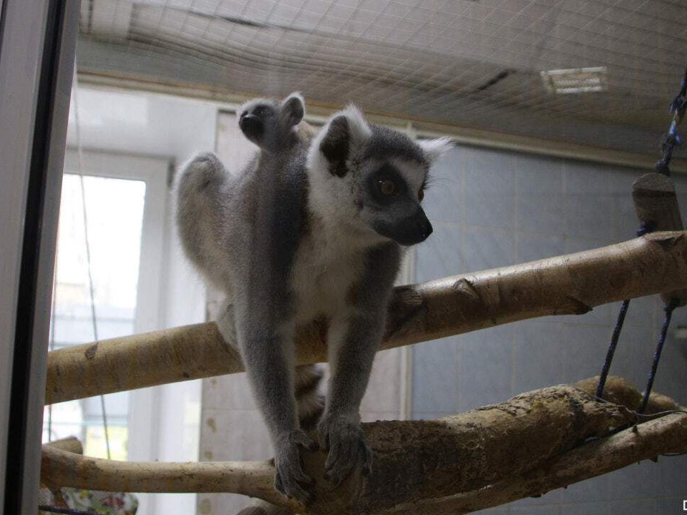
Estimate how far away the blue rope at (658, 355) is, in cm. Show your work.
Edges: (674, 298), (638, 413)
Real size ~ 8.4 cm
Apparent size = sqrt((674 - 638)**2 + (413 - 298)**2) = 121 px
Focal length ~ 830 px
Distance = focal length * real size / apparent size = 830 * 8.4 / 121 = 57.6 cm
